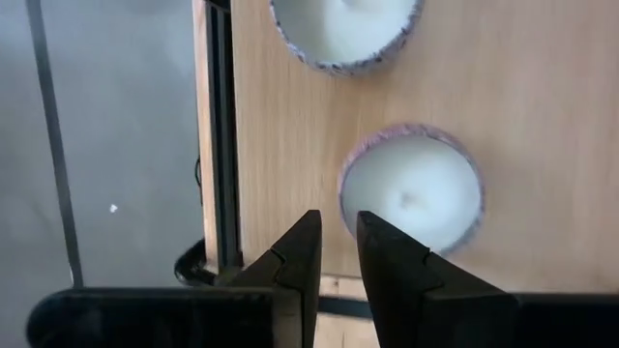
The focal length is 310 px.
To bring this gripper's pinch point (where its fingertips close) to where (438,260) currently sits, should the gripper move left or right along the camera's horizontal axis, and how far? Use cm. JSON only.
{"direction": "right", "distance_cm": 1.9}

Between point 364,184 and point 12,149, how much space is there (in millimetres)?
2152

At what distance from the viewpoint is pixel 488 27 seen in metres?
0.14

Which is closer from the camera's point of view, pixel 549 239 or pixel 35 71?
pixel 549 239

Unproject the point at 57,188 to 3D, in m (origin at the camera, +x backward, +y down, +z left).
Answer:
(-1.574, 0.062, 1.292)

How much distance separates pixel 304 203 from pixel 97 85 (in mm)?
1593

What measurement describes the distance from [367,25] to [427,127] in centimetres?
5.7

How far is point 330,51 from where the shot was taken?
0.13 meters

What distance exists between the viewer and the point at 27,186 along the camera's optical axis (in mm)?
1632

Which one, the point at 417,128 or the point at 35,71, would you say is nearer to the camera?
the point at 417,128

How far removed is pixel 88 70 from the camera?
1374mm

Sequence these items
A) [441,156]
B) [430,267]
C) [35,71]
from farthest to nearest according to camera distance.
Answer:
1. [35,71]
2. [441,156]
3. [430,267]

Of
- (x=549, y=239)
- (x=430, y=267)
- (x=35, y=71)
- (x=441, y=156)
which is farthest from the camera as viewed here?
(x=35, y=71)

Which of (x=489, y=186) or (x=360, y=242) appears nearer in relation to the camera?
(x=360, y=242)

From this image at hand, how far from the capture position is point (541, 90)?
0.444ft

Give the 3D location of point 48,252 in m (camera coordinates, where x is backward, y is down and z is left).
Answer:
(-1.703, 0.418, 1.446)

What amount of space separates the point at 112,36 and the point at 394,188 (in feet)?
5.21

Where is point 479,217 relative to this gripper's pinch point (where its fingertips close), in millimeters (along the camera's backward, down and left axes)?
(-15, -3, -57)

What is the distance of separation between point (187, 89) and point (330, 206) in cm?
127.6

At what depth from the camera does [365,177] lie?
0.441ft

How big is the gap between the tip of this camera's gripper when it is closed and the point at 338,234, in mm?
63

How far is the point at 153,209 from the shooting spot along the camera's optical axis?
4.769 ft

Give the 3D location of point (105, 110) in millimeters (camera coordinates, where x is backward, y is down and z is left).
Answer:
(-1396, -298, 926)

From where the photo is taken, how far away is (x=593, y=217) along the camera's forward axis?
141mm

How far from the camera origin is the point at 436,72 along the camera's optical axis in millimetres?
144

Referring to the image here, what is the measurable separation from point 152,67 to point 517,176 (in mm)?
1452

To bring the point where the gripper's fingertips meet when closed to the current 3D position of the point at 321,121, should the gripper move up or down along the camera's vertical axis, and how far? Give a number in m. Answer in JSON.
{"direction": "up", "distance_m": 0.048}
